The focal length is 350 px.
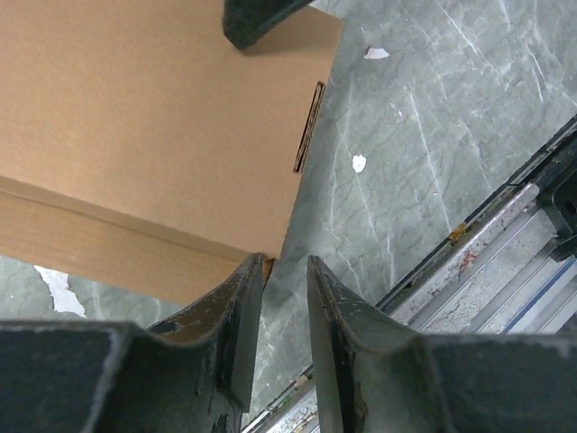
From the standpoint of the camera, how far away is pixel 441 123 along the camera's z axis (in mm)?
227

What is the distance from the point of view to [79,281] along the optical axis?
18.1 cm

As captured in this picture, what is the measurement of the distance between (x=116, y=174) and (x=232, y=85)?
0.065 m

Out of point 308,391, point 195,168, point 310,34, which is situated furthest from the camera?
point 308,391

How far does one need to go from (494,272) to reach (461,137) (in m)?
0.091

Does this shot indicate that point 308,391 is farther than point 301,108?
Yes

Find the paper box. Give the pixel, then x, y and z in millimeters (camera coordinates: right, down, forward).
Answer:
(153, 118), at (-58, -43, 152)

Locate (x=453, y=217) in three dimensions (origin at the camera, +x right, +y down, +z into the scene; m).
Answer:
(0.106, -0.001, 0.226)

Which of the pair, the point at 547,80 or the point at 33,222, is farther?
the point at 547,80

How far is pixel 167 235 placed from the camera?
0.509 ft

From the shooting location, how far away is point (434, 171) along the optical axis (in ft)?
0.736

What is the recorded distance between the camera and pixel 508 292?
230 millimetres

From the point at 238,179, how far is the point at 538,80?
0.758 feet

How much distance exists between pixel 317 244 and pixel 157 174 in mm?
99

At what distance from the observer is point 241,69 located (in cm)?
16.4

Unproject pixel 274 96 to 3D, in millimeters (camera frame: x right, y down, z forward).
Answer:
(-6, -57, 165)

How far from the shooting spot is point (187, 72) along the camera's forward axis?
15.9cm

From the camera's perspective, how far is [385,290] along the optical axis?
214mm
